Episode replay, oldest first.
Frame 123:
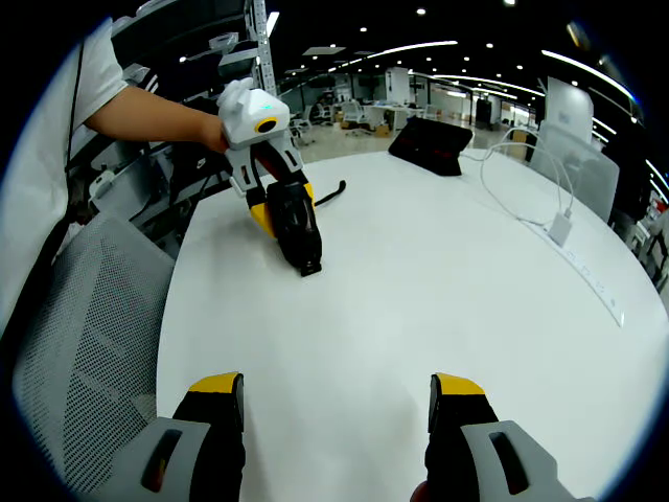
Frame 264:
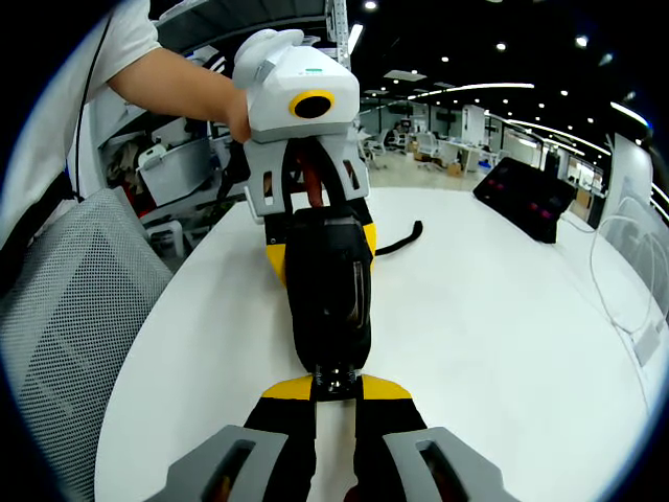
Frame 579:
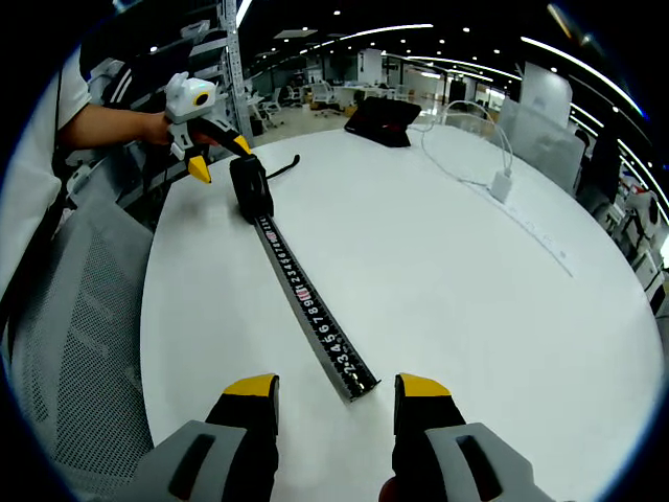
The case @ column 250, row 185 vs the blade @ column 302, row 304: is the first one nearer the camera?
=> no
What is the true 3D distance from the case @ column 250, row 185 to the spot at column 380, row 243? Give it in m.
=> 0.184m
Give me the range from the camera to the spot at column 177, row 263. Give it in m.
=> 0.252m
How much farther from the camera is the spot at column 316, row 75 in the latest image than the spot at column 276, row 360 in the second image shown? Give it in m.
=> 3.613m
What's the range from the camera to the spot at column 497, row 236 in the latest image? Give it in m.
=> 0.269m
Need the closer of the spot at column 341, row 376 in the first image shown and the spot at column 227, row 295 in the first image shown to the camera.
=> the spot at column 341, row 376 in the first image shown
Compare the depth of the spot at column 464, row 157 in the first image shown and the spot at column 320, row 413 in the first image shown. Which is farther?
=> the spot at column 464, row 157 in the first image shown
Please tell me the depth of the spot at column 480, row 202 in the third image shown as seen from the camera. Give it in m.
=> 0.326m
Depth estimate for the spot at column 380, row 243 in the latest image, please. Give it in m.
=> 0.259m
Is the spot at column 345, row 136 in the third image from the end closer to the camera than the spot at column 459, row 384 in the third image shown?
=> no
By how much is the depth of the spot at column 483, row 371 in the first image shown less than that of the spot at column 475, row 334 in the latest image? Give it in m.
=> 0.037m
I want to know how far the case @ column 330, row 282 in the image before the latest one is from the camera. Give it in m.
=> 0.113m
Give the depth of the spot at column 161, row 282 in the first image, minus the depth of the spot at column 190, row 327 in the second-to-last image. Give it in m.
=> 0.090m
